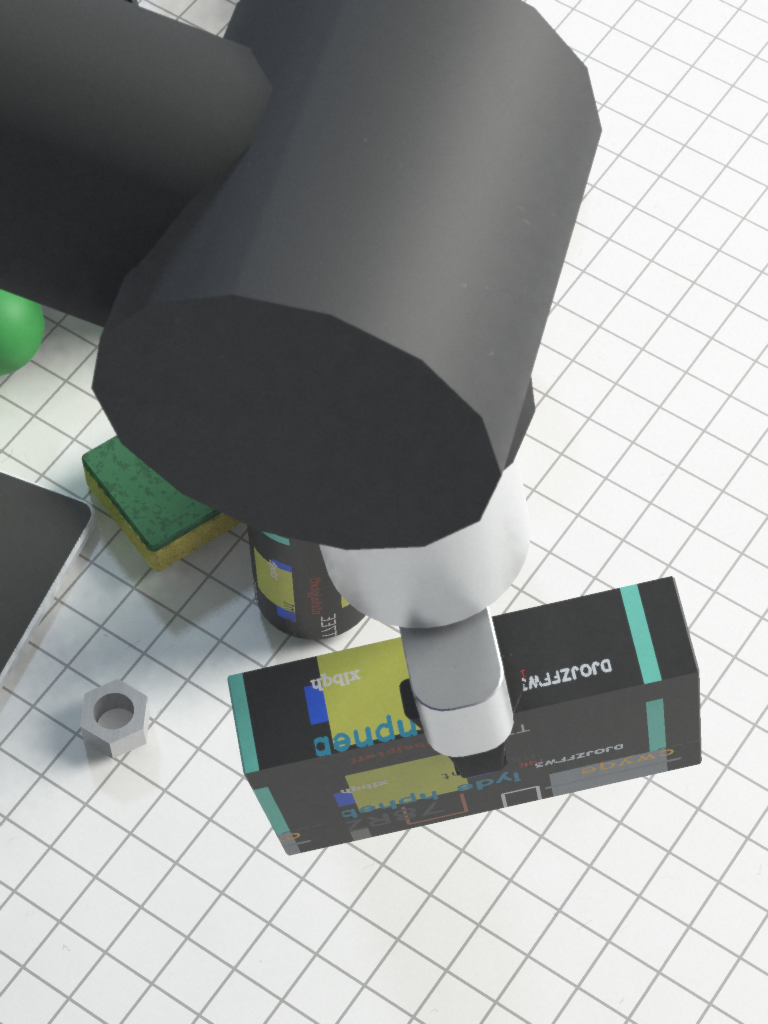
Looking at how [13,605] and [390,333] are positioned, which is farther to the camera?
[13,605]

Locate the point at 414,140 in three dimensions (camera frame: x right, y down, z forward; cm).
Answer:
(0.8, -9.3, 61.1)

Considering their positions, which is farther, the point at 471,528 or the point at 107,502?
the point at 107,502

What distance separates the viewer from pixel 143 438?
649mm

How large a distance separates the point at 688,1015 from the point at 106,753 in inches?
12.51

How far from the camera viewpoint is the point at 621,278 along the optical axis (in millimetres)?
1397

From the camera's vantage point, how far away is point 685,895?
119.4cm

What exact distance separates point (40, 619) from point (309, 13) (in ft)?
2.252

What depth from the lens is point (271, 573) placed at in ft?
4.011

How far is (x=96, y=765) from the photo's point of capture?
123.6cm

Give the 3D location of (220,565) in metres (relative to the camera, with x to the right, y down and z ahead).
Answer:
(-0.087, 0.028, 1.298)

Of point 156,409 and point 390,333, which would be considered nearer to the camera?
point 390,333

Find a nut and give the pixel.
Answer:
[110,701]

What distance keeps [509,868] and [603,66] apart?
532 millimetres

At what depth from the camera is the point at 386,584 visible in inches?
29.08

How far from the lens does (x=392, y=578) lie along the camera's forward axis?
73.4 centimetres

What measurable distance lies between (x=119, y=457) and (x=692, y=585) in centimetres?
31.2

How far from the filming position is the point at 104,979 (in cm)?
117.5
